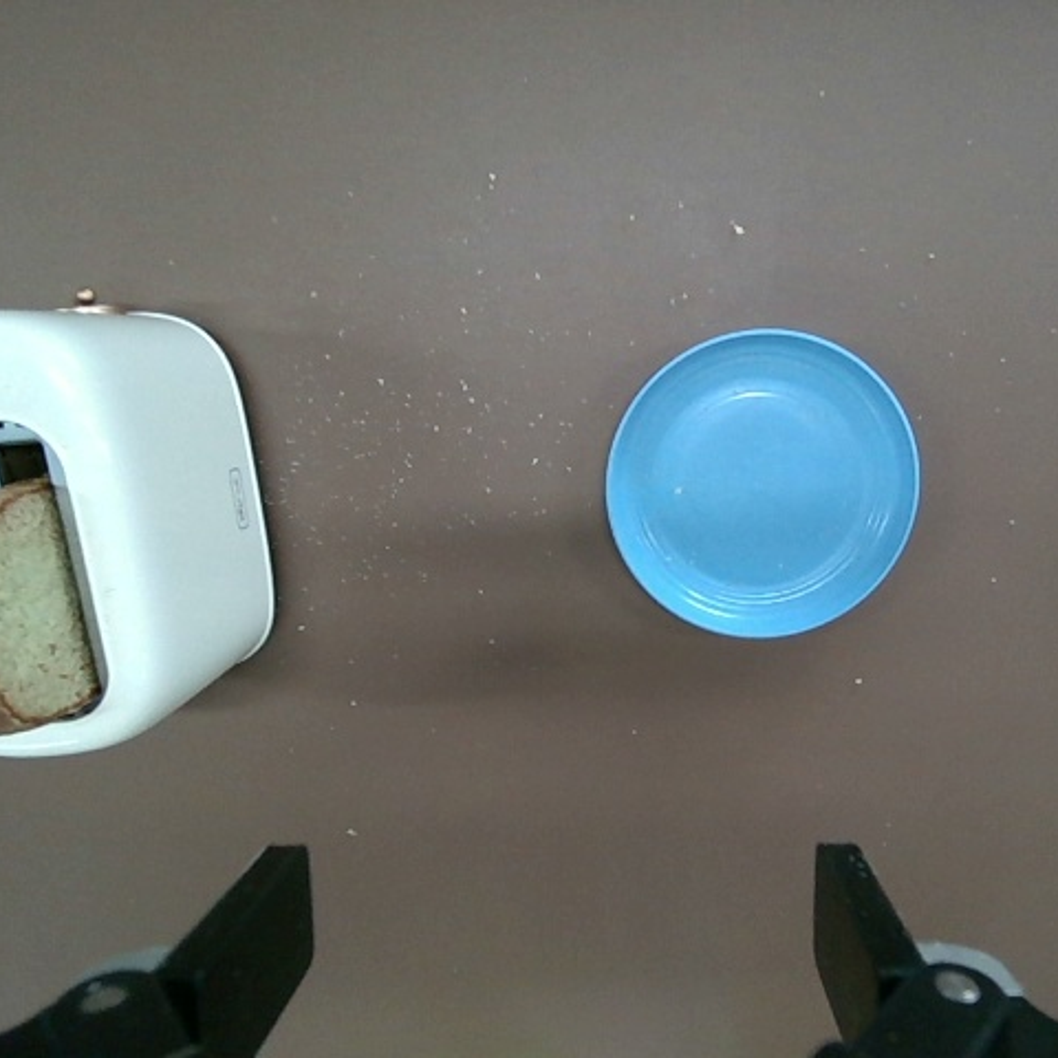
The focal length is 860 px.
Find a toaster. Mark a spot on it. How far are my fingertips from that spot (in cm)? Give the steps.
Where the fingertips would meet: pixel (566, 861), depth ≈ 16.4 cm
Toaster: pixel (115, 402), depth ≈ 41.3 cm
Forward = object depth − fingertip depth = 41.3 − 16.4 = 24.9 cm
Right of the fingertips ≈ -23.6 cm
Down from the fingertips ≈ -12.9 cm
Straight-line distance = √(forward² + right² + down²) = √(24.9² + (-23.6)² + (-12.9)²) = 36.7 cm
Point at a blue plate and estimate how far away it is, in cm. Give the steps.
Position in the image: (761, 463)
Edge pixels: (607, 483), (918, 483)
Apparent span = 918 − 607 = 311 px
Real span ≈ 19.7 cm
Depth = focal length × real span / apparent span = 860 × 19.7 / 311 = 54.5 cm
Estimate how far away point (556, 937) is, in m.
0.640
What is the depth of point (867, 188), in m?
0.523
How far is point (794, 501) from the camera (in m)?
0.557
